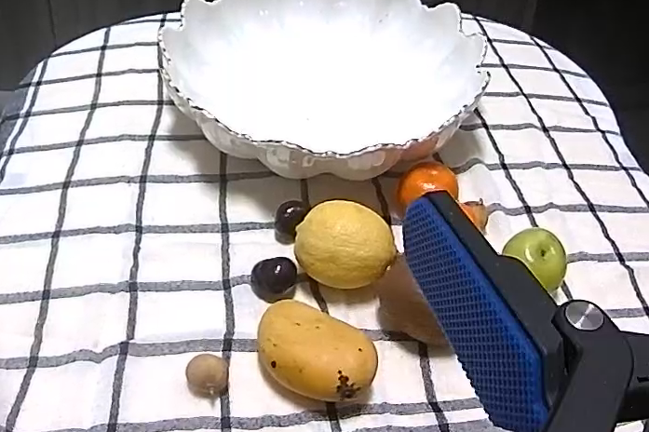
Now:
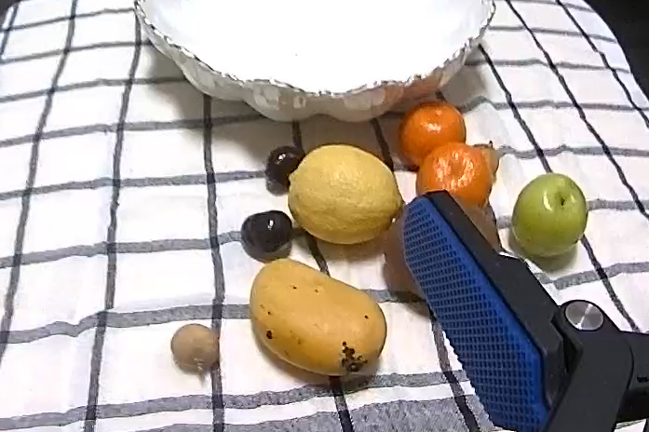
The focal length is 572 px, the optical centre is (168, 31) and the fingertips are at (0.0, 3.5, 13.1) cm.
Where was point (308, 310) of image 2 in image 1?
[310, 343]
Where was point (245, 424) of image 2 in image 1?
out of view
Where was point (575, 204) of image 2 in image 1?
[555, 256]
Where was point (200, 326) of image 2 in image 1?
[212, 356]
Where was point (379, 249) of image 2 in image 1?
[375, 294]
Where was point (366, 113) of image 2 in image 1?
[367, 172]
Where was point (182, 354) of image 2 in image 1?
[196, 380]
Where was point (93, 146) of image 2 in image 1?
[117, 195]
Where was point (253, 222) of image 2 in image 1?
[262, 266]
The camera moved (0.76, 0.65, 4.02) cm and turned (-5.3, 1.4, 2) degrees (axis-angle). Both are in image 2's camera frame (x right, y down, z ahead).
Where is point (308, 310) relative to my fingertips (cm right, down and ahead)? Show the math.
In image 1: (310, 343)
Lens distortion: too large to triangulate
Depth by eye: about 23.4 cm
Right of the camera: about 6.4 cm
Down from the camera: about 12.8 cm
From the fingertips = (right, down, depth) - fingertips = (6.4, 12.8, 23.4) - (0.0, 3.5, 13.1) = (6.4, 9.3, 10.3) cm
Would the fingertips close on that exact spot? no
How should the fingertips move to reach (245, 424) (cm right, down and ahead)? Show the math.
In image 1: out of view, so can't triangulate
Depth by eye: about 21.8 cm
Right of the camera: about 3.5 cm
Down from the camera: about 18.2 cm
From the fingertips = (right, down, depth) - fingertips = (3.5, 18.2, 21.8) - (0.0, 3.5, 13.1) = (3.5, 14.7, 8.7) cm
Would the fingertips close on that exact spot? no
